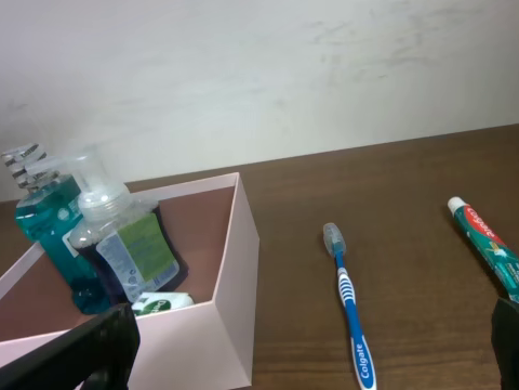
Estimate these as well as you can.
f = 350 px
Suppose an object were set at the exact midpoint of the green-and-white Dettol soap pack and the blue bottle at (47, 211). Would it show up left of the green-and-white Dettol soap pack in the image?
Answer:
yes
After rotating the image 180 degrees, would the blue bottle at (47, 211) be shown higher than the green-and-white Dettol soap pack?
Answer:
no
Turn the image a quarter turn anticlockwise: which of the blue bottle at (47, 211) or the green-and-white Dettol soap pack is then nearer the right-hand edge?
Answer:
the green-and-white Dettol soap pack
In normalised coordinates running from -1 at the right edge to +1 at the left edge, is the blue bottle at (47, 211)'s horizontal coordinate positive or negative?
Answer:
positive
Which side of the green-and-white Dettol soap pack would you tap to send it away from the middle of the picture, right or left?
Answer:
right
